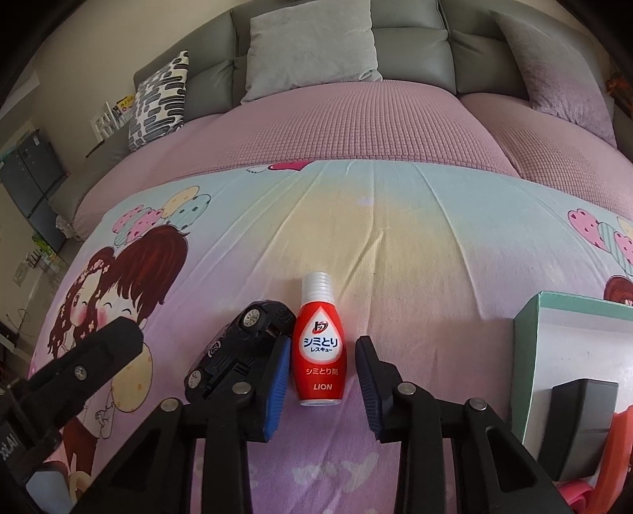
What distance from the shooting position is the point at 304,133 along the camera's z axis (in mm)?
313

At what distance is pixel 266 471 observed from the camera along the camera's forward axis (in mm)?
96

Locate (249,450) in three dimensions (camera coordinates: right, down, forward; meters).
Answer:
(-0.038, 0.093, 0.104)

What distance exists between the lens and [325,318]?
12.3cm

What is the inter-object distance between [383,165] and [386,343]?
17.6 centimetres

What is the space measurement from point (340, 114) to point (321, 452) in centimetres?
42.6

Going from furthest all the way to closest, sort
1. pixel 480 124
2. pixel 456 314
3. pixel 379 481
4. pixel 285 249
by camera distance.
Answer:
pixel 480 124 > pixel 285 249 > pixel 456 314 > pixel 379 481

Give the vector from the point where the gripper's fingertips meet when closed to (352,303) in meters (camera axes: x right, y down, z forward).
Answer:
(0.017, -0.022, 0.010)

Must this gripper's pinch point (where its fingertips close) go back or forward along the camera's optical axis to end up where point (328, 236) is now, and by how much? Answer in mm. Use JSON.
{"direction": "forward", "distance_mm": 42}

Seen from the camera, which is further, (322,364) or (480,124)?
(480,124)

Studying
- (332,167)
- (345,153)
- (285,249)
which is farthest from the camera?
(345,153)

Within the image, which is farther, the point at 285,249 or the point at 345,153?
the point at 345,153

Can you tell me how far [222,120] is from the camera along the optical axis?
1.615 ft

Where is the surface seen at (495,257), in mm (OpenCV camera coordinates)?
(116, -14, 131)

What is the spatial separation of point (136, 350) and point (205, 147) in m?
0.460

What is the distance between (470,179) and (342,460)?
0.240 meters

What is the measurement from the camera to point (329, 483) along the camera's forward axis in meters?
0.089

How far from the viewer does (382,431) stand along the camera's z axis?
0.065 m

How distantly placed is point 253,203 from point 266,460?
205 millimetres

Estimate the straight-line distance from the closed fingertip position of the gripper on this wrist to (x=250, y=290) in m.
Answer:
0.064

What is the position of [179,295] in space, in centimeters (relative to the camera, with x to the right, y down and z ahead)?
(-11.2, 1.3, 17.0)

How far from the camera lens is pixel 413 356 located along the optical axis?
115mm

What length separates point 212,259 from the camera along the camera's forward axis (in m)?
0.183

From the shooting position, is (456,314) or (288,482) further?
(456,314)

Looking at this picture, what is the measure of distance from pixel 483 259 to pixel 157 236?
0.303 m

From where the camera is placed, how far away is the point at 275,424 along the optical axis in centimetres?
7.5

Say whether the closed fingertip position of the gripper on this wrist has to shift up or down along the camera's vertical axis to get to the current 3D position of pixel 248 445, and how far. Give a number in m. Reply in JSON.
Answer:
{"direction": "down", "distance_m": 0.054}
